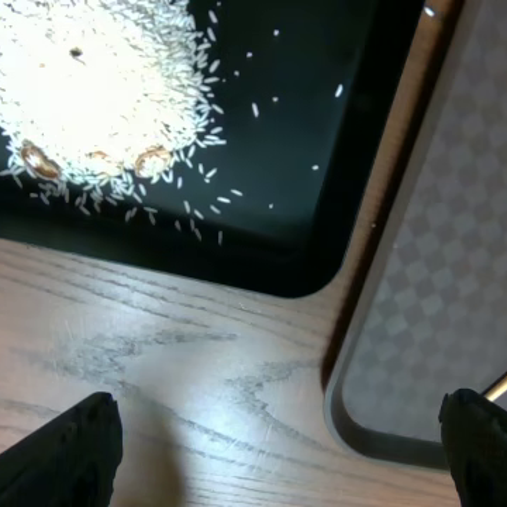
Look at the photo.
Query: In the gripper's frame of reference, is the black tray at pixel [341, 41] up or down from the jaws' axis, and how much? Answer in a sentence.
Result: Shift 6.7 centimeters up to line up.
Query: if the hand moves 30 centimeters straight ahead, does it still fall short of the black tray at pixel [341, 41]
Result: no
Query: how far left or right do the fingers have to go to be in line with the black tray at pixel [341, 41]
Tell me briefly.
Result: 3.2 centimeters to the right or so.
